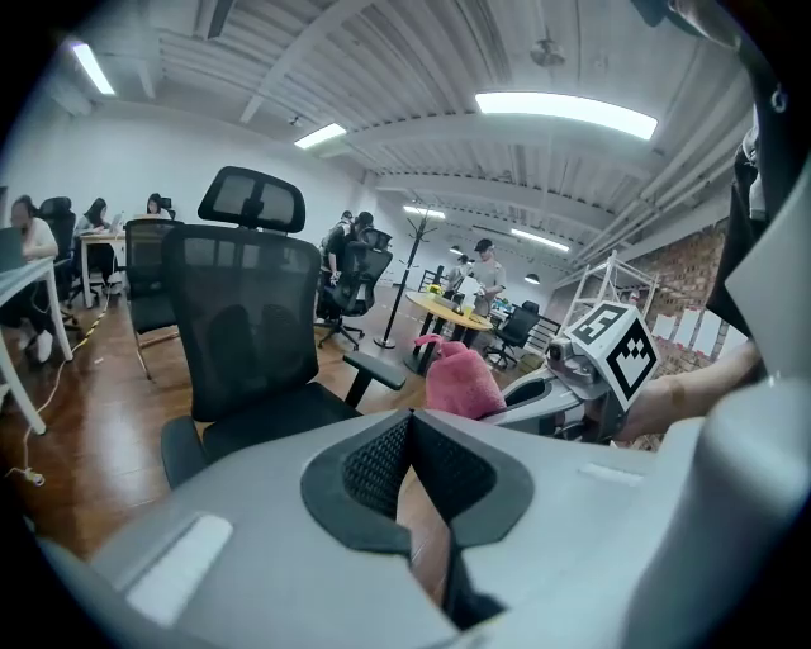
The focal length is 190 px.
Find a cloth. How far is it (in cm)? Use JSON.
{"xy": [463, 379], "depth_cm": 17.6}
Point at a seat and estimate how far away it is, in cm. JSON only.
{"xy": [274, 412], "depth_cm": 48.2}
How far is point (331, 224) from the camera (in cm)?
366.2
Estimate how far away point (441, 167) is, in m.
2.925
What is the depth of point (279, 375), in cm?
51.9
